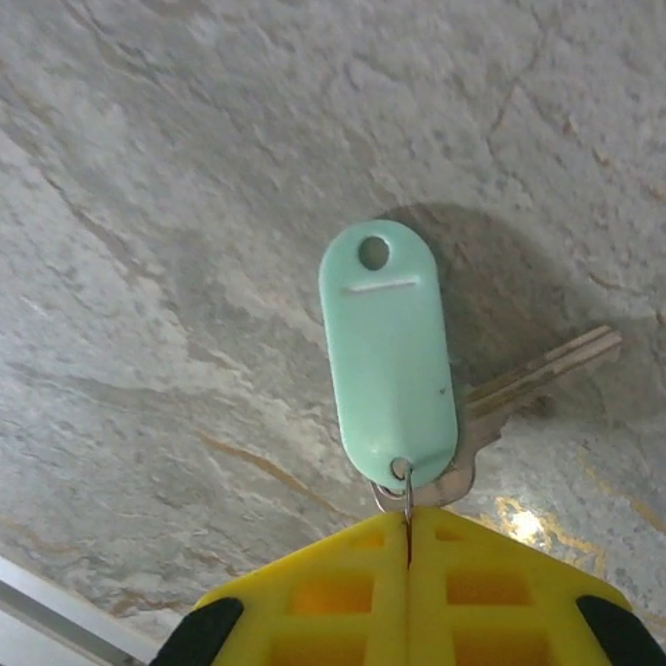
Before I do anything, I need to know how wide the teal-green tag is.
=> 2.0 centimeters
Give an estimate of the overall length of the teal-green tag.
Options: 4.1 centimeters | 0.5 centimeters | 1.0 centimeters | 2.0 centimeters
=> 4.1 centimeters
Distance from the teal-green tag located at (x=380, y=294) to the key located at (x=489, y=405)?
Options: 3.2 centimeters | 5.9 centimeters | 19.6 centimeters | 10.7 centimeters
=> 3.2 centimeters
